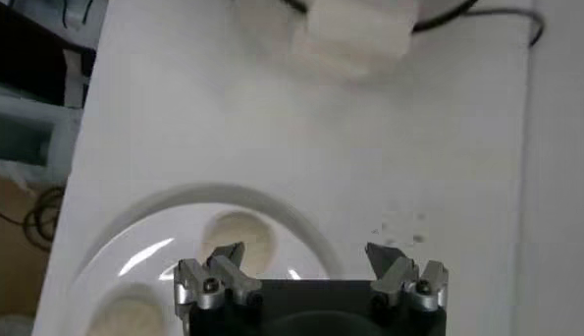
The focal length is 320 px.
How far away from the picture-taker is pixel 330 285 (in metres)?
0.158

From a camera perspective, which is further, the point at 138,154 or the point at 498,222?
the point at 498,222

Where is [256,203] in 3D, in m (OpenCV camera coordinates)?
(-0.044, 0.045, 0.405)

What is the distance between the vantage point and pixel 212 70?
0.416m

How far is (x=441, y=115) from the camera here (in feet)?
1.481

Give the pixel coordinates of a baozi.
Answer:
(237, 240)

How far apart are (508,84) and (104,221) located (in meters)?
0.580

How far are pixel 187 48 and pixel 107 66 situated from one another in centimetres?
10.1

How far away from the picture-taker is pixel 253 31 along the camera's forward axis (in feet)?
1.404

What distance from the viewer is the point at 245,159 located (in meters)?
0.410

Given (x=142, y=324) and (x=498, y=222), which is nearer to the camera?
(x=142, y=324)

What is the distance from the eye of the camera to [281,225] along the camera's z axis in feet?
1.255

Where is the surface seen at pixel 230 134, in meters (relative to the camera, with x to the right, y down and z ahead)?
(-0.079, -0.043, 0.410)

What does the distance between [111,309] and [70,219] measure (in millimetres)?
117

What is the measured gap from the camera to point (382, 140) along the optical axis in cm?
43.6

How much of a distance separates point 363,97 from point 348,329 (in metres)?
0.358

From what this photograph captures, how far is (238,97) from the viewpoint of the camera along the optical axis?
41.7 cm

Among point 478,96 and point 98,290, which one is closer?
point 98,290
